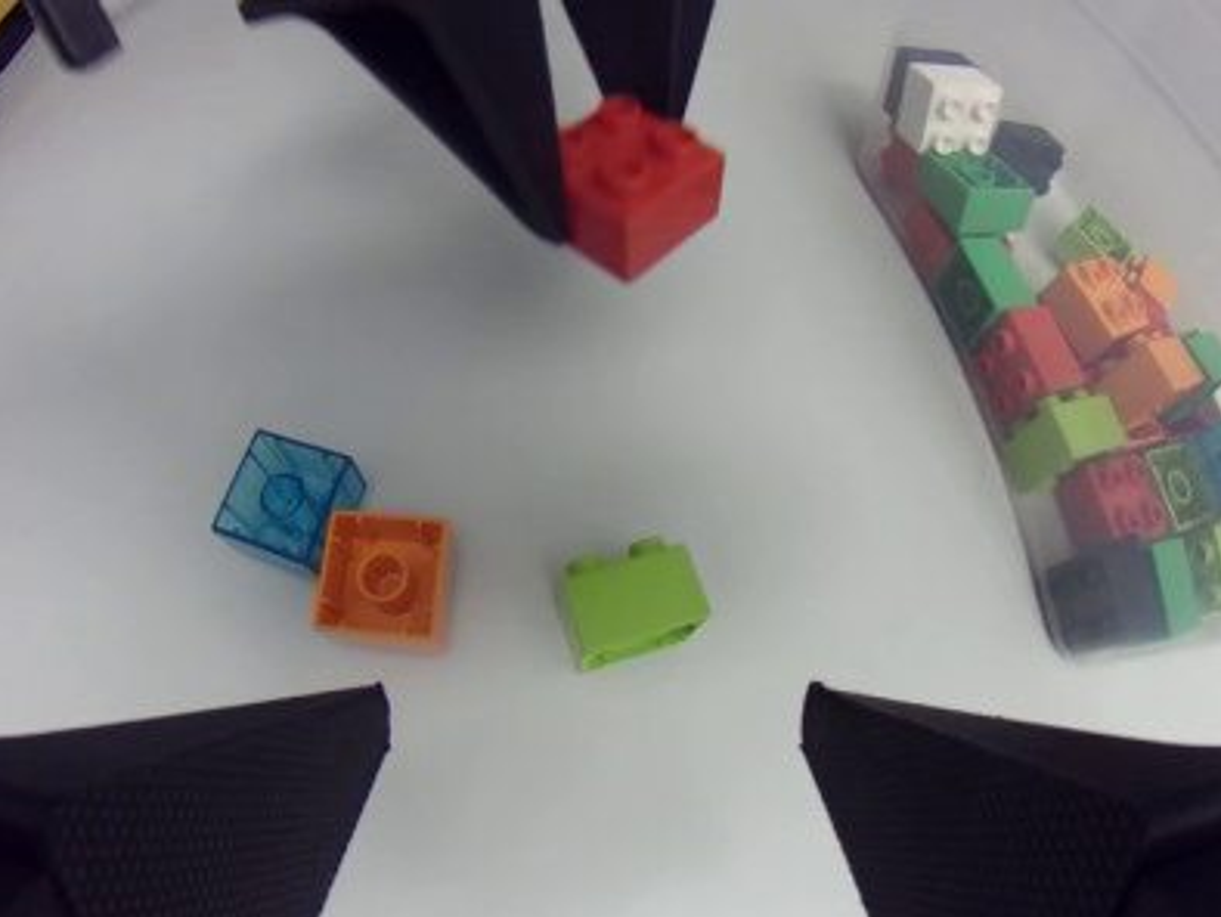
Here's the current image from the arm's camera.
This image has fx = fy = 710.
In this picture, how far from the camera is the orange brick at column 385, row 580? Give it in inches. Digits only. 7.0
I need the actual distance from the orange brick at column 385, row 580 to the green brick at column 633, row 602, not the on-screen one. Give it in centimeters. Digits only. 6.6
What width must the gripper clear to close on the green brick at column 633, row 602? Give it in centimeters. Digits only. 2.3
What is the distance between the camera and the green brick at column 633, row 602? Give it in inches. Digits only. 6.4
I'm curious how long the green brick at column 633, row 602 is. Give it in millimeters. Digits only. 34
